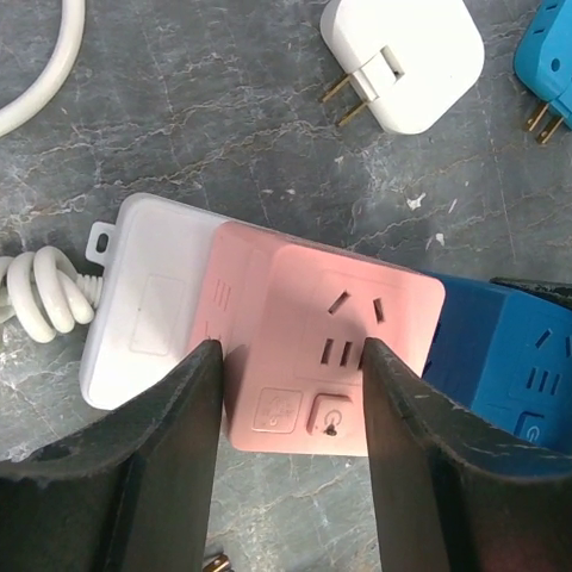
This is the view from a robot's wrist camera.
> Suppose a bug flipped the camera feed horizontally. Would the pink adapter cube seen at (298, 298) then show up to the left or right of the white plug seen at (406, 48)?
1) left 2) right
2
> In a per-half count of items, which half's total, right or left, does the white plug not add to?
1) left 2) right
1
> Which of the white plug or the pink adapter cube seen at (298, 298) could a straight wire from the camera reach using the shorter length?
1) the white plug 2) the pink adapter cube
2
